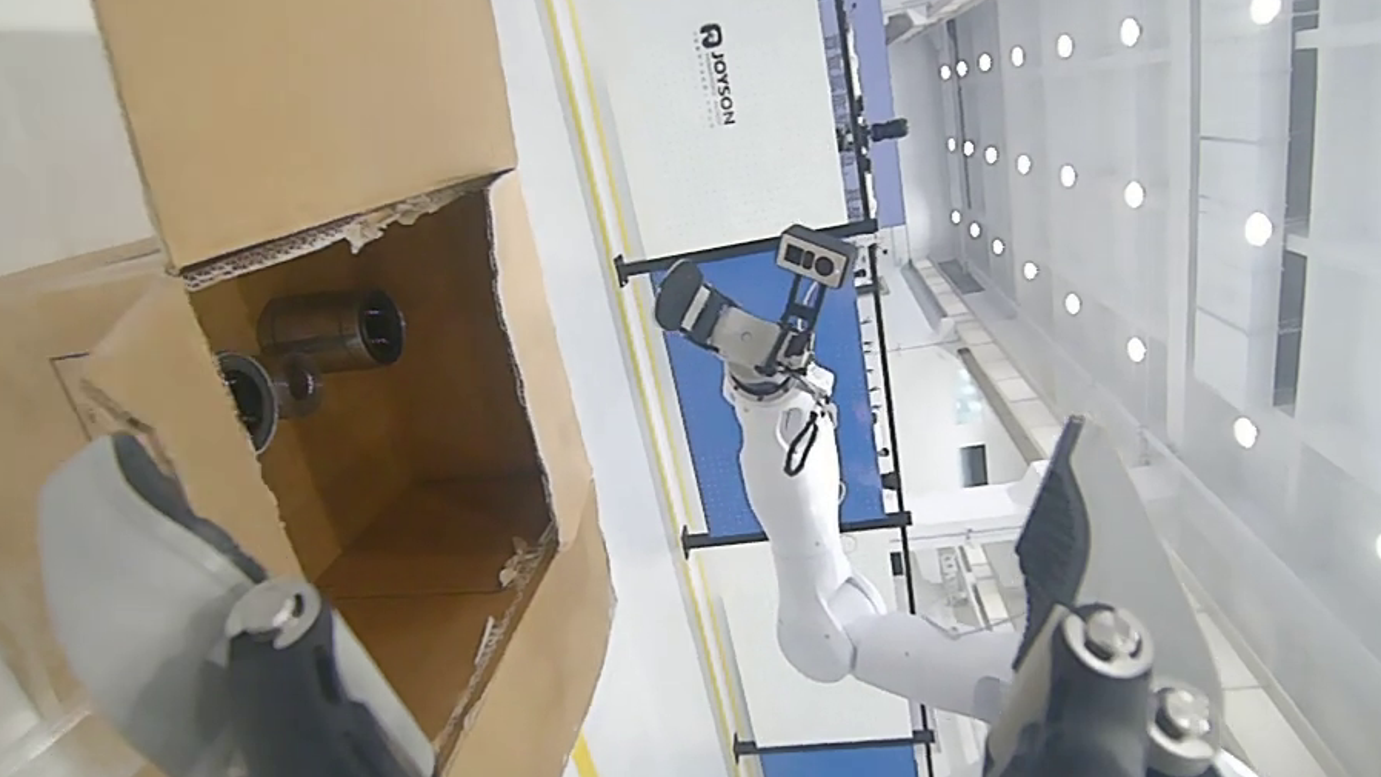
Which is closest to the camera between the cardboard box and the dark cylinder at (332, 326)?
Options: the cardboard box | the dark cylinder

the cardboard box

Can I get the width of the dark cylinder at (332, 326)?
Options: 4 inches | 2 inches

2 inches

